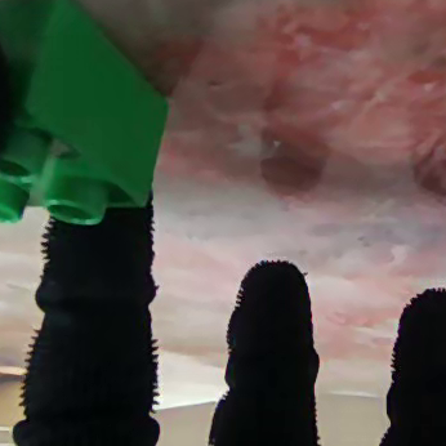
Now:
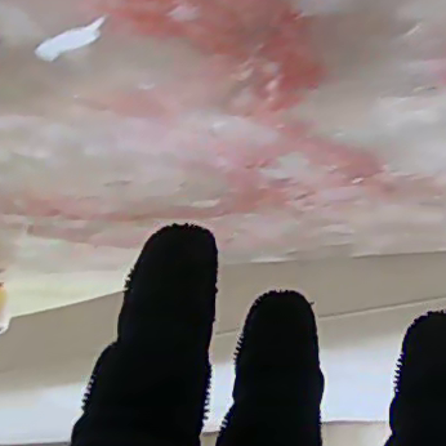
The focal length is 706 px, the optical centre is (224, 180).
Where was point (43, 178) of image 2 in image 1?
hidden
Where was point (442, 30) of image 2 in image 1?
out of view
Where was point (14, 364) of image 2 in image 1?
out of view
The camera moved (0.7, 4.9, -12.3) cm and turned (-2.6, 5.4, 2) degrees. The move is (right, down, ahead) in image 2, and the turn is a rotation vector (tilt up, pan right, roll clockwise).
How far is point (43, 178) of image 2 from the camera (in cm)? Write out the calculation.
Match in image 1: hidden, so can't triangulate
Depth ≈ 43.5 cm
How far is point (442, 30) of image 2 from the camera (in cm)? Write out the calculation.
Match in image 1: out of view, so can't triangulate
Depth ≈ 25.5 cm
